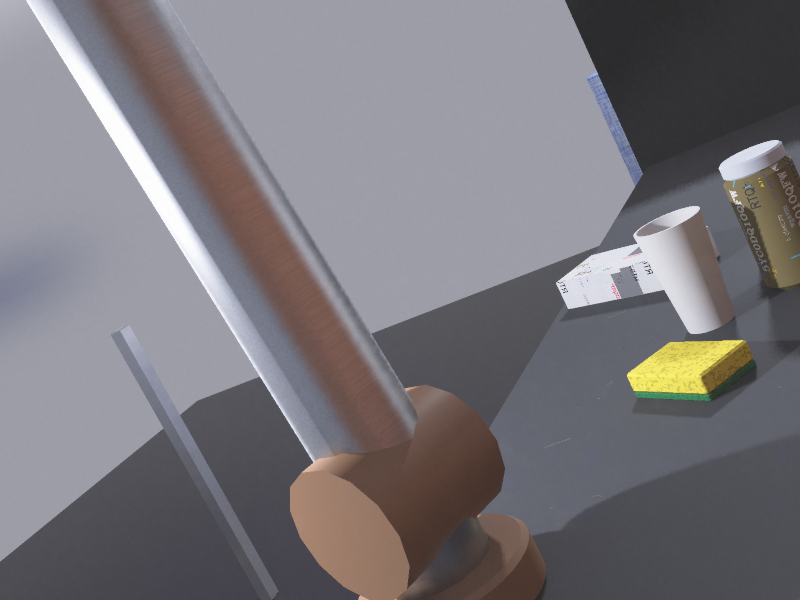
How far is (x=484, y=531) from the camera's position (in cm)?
68.3

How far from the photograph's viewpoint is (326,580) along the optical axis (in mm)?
3119

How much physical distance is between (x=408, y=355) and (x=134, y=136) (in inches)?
189.46

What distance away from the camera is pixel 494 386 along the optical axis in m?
4.164

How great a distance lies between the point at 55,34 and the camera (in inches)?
24.30

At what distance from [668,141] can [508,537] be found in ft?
4.723

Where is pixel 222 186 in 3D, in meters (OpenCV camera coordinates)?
(-0.110, -0.070, 0.614)

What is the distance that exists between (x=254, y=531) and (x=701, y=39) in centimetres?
270.0

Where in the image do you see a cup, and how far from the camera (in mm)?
(687, 268), 942 mm

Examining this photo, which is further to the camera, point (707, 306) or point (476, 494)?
point (707, 306)

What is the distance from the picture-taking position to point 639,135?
1.970 meters

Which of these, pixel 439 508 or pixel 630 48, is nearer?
pixel 439 508

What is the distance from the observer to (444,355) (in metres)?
5.038

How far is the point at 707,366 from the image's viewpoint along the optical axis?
814mm

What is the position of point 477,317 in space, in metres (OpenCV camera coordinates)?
(0.426, 0.096, 5.472)

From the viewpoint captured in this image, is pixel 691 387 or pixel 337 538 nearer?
pixel 337 538

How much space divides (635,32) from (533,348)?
8.575 ft

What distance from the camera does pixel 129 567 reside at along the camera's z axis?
4216mm
